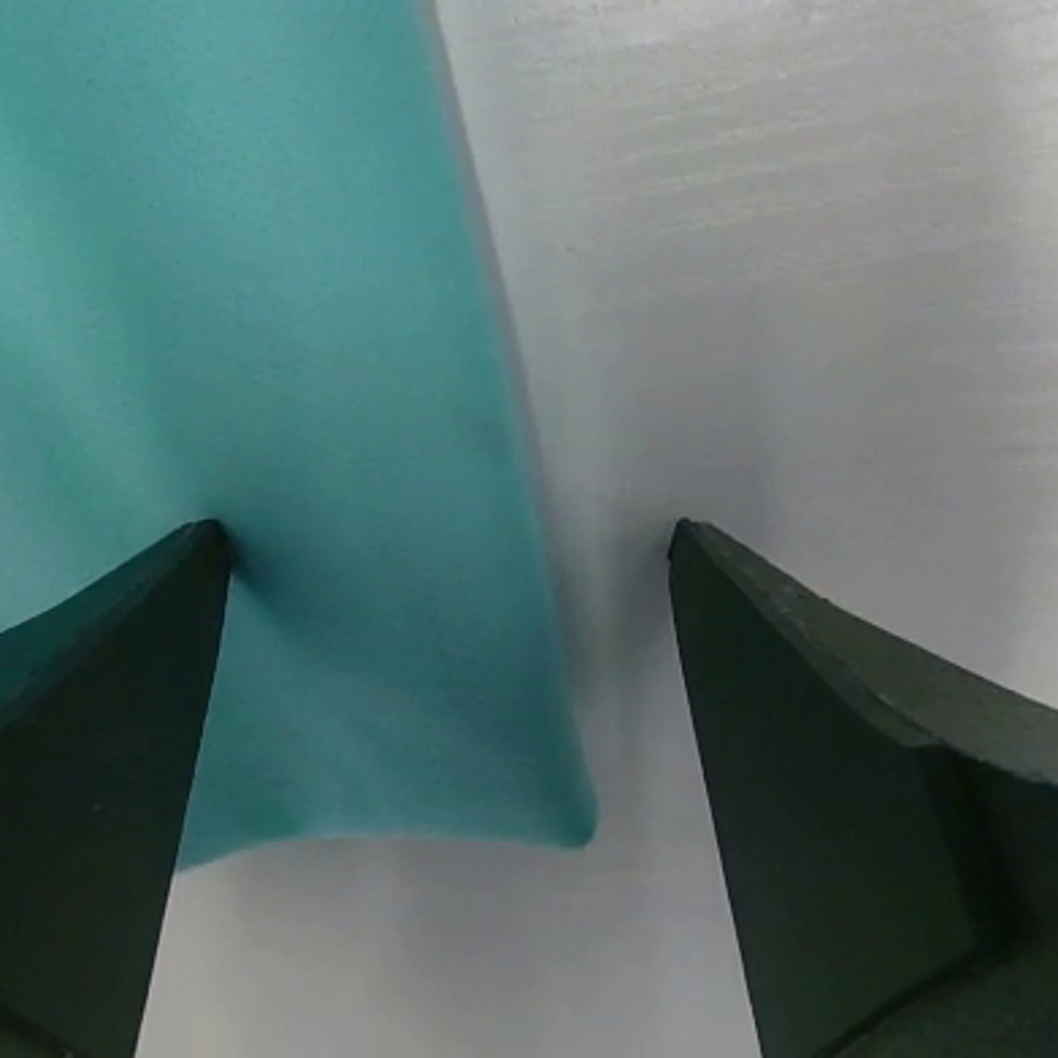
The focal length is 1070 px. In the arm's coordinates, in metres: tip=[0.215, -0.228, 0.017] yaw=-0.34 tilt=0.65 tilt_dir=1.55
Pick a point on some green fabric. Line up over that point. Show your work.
Green fabric: pixel (33, 234)
Where the gripper would land: (459, 533)
Error right in the image ~ -0.061 m
Error up in the image ~ 0.043 m
Image right, in the arm's axes = (cos(yaw), sin(yaw)) = (cos(-0.34), sin(-0.34)) = (0.943, -0.333)
Image up, in the arm's axes = (-sin(yaw), cos(yaw)) = (0.333, 0.943)
Move = error right * image right + error up * image up = -0.061 * (0.943, -0.333) + 0.043 * (0.333, 0.943) = (-0.043, 0.061) m
Target = tip + move = (0.215, -0.228) + (-0.043, 0.061) = (0.172, -0.167) m
Length of the move = sqrt((-0.043)**2 + 0.061**2) = 0.075 m
Already lined up (within 0.02 m)? 0.075 >= 0.02, so no
